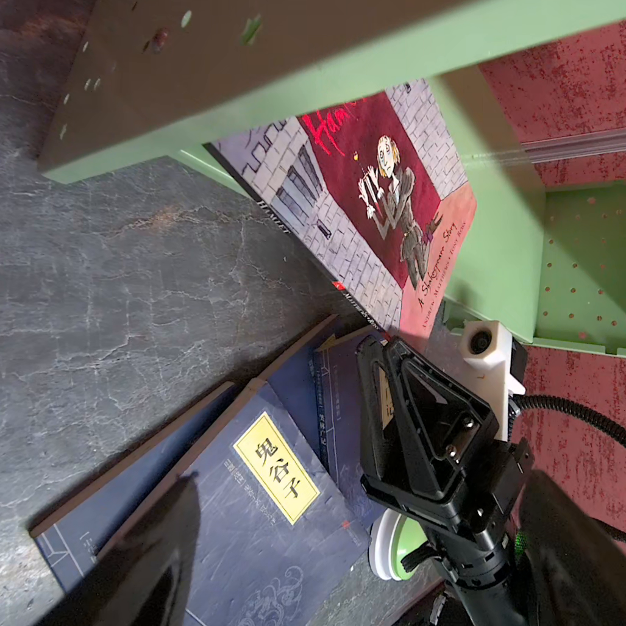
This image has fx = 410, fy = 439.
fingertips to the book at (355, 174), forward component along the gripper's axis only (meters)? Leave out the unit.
0.149

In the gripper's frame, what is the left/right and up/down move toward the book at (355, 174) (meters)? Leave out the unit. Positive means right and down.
[-0.003, -0.029]

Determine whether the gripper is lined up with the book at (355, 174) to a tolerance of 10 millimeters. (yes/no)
no

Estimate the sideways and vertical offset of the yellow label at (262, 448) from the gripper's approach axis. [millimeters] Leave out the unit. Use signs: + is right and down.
[-72, 161]

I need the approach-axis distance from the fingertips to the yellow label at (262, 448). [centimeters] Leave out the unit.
14.7

